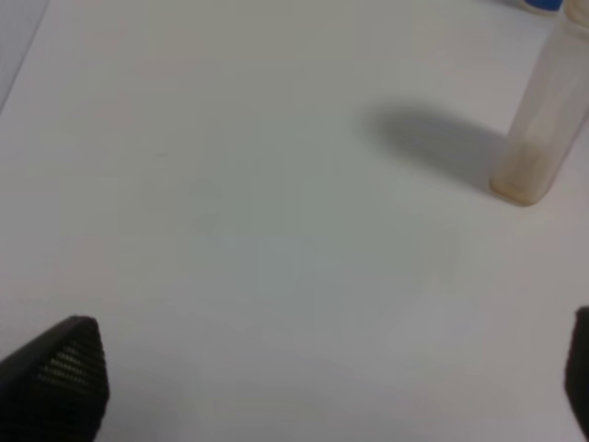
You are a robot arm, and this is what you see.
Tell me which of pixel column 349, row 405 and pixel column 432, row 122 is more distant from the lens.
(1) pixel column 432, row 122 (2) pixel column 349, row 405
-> (1)
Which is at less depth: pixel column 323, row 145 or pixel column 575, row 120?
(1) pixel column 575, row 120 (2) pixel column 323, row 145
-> (1)
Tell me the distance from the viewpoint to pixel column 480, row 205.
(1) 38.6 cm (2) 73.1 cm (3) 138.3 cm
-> (1)
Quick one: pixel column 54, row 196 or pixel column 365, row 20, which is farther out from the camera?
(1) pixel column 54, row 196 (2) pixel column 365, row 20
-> (2)
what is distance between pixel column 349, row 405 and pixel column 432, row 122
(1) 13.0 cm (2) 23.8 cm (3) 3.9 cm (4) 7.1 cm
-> (2)
